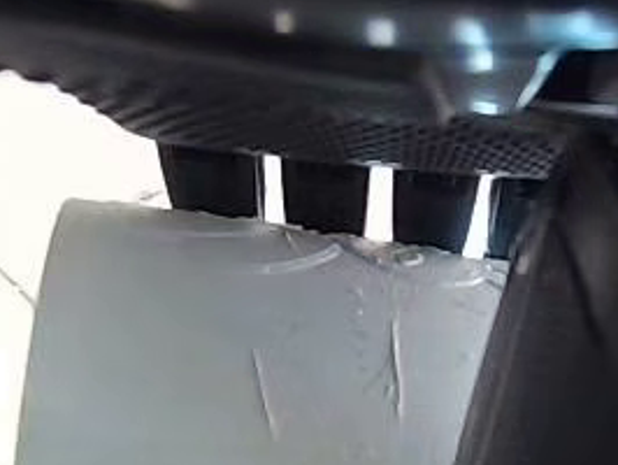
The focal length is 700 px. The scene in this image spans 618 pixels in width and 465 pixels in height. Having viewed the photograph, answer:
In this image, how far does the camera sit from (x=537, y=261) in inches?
2.37

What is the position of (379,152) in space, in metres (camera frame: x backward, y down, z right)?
(-0.085, -0.009, 0.008)

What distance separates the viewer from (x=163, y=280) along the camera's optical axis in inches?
3.74

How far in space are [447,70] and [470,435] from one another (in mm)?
37

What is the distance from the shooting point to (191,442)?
3.53 inches

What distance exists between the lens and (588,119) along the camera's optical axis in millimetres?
60

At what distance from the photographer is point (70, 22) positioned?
0.06m

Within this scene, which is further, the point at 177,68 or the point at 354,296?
the point at 354,296

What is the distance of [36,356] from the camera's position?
0.09 metres

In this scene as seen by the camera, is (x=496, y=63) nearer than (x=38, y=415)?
Yes

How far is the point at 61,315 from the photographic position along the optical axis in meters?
0.09

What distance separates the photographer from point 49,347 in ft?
0.29

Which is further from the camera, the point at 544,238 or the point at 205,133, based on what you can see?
the point at 205,133

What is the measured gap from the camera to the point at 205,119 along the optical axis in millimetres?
82

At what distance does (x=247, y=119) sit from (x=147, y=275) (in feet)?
0.09

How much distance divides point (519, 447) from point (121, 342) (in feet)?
0.17

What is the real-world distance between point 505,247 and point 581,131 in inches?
1.85

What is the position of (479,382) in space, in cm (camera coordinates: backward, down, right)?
(-7.0, 1.5, 1.7)

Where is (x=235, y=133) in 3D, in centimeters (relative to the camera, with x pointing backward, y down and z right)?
(-8.6, -1.1, -0.8)
